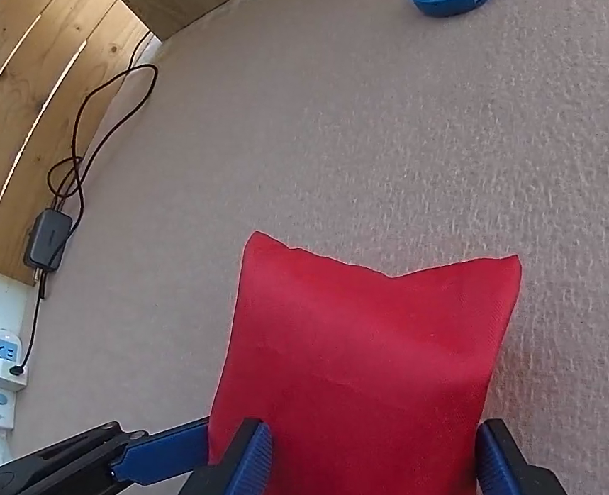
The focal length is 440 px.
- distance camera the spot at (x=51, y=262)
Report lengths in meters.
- It's about 0.435 m away.
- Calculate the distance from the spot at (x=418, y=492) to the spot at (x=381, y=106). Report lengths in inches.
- The distance is about 6.8 in.
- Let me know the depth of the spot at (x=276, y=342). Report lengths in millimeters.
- Approximately 116 mm.
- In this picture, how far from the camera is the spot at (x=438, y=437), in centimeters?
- Roughly 8.8 cm.
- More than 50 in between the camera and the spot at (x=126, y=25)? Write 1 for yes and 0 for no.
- 0
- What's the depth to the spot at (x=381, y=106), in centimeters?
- About 20.5 cm.
